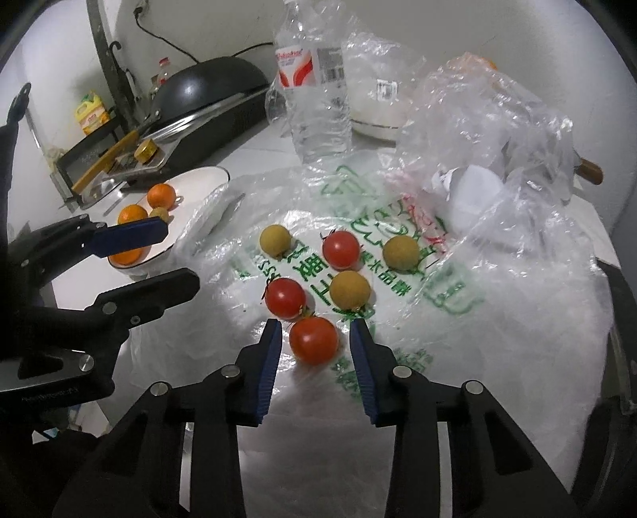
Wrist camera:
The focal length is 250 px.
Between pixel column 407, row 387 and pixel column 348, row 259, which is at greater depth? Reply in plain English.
Depth comparison of pixel column 407, row 387 and pixel column 348, row 259: the farther is pixel column 348, row 259.
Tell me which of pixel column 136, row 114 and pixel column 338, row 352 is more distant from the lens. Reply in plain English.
Of the two, pixel column 136, row 114 and pixel column 338, row 352, the farther is pixel column 136, row 114.
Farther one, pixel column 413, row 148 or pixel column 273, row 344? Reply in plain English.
Of the pair pixel column 413, row 148 and pixel column 273, row 344, the one farther out is pixel column 413, row 148.
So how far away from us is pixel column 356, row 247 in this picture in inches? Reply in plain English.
Pixel column 356, row 247 appears at a camera distance of 6.7 inches.
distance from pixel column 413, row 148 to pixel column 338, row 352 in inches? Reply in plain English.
Pixel column 413, row 148 and pixel column 338, row 352 sit about 6.8 inches from each other.
